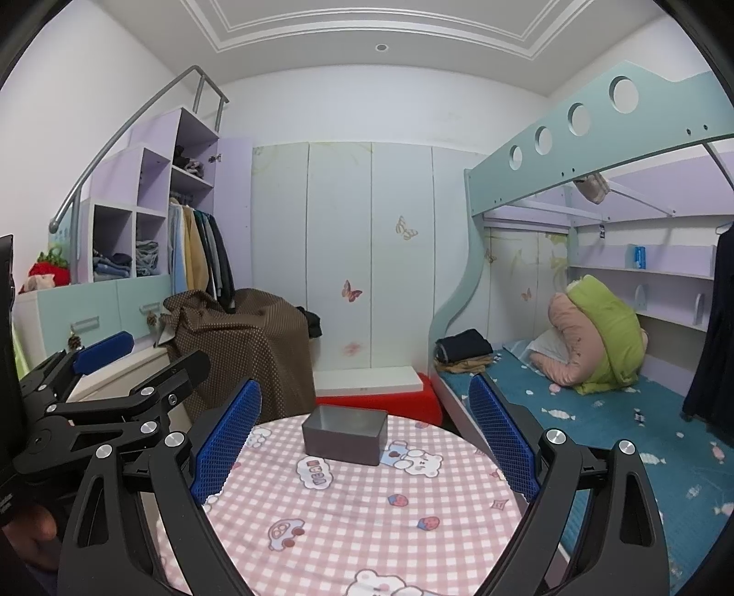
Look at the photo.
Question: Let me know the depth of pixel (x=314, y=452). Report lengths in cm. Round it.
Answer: Depth: 48 cm.

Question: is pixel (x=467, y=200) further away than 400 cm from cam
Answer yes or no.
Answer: no

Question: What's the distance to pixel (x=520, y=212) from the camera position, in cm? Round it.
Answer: I'd estimate 166 cm.

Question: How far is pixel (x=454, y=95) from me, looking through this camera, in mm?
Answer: Close to 1615 mm.

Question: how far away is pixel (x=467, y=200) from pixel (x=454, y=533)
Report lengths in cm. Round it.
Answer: It's about 184 cm.

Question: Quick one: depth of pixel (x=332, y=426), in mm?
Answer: Depth: 477 mm.

